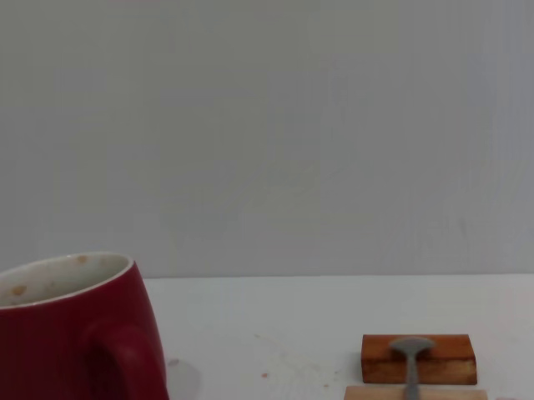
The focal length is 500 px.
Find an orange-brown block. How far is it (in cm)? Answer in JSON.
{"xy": [447, 364], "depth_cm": 27.8}
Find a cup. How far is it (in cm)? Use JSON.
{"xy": [80, 337], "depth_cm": 22.3}
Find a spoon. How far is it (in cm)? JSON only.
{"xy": [410, 346], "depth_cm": 28.7}
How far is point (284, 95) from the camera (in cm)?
42.5
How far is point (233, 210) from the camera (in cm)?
46.6
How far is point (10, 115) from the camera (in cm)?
49.4
